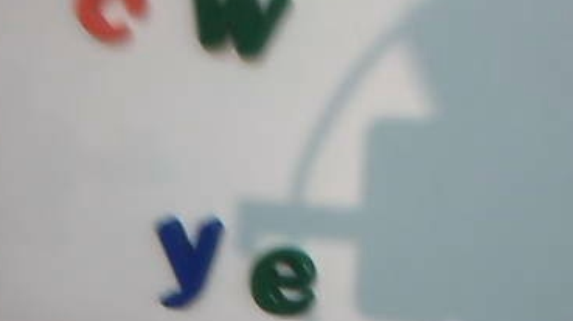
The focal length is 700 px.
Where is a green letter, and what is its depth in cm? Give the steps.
Position in the image: (281, 278)
Edge pixels: (283, 248), (283, 315)
Span in the image = 315 − 248 = 67 px
Real span ≈ 2.3 cm
Depth = focal length × real span ÷ span in the image = 700 × 2.3 ÷ 67 = 24.0 cm
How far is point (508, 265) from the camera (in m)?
0.218
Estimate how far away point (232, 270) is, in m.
0.242
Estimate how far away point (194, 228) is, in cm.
24.2
